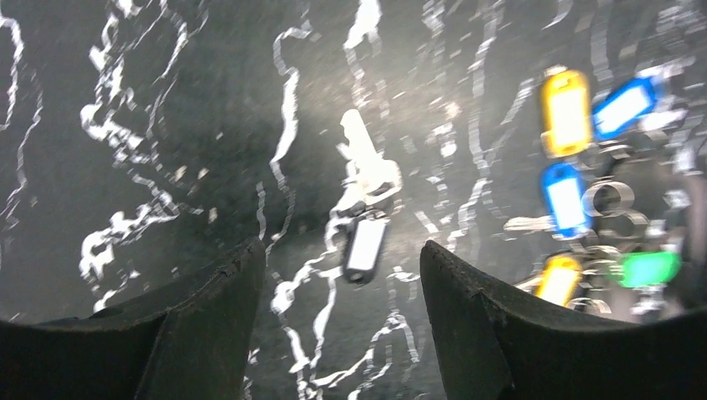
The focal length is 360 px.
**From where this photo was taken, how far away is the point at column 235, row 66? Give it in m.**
0.187 m

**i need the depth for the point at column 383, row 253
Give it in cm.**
21.8 cm

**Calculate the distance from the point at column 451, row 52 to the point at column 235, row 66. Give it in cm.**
11.7 cm

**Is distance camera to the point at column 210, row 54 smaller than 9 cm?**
no

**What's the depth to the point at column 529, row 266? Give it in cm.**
23.2 cm

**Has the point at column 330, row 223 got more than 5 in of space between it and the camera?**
yes

